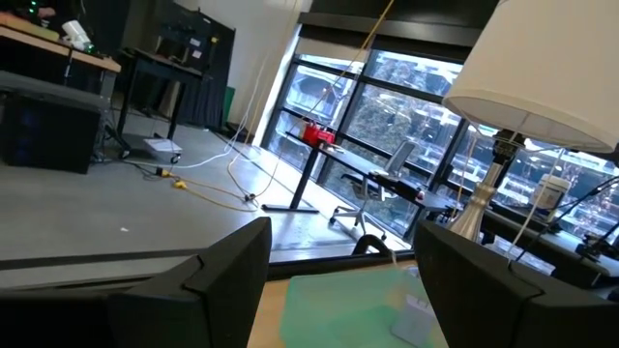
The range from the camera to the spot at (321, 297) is 42 centimeters.
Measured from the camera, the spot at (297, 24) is 512 centimeters away.
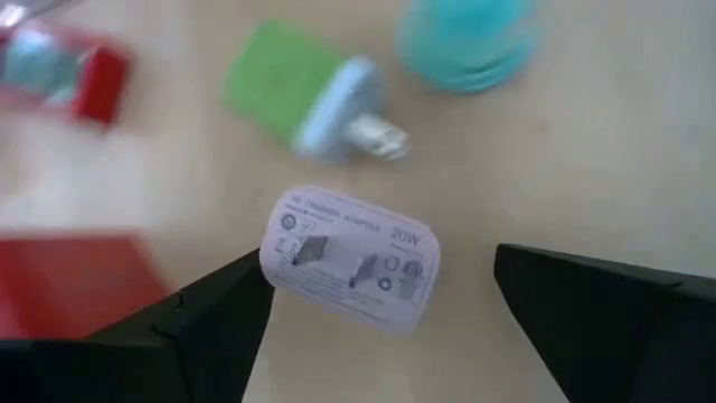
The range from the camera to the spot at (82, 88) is 14 centimeters.
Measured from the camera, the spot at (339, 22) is 14 centimeters away.
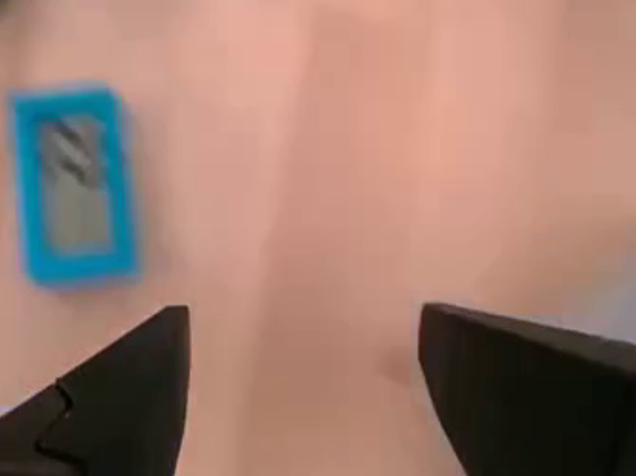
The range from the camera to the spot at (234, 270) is 21 centimeters.
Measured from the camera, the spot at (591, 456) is 7 centimeters away.
